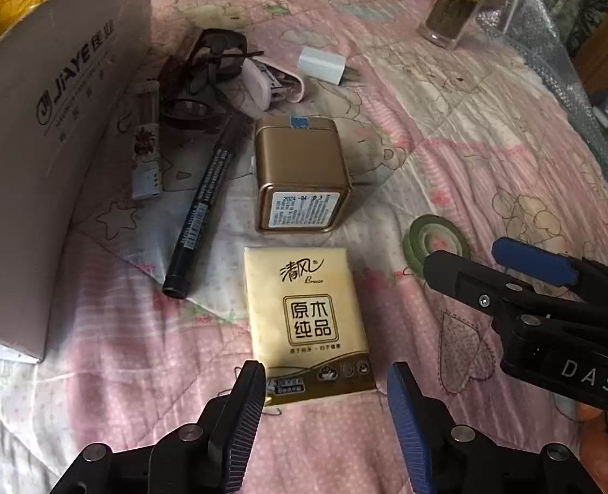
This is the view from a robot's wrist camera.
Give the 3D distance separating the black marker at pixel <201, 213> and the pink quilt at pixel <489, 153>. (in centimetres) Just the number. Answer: 27.7
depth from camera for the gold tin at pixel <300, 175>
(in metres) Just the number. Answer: 0.161
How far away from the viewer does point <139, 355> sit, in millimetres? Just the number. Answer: 141
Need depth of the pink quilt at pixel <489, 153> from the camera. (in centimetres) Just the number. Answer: 28.8
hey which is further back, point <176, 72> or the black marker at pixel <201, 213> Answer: point <176, 72>
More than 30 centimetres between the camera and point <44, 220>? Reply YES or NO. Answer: NO.
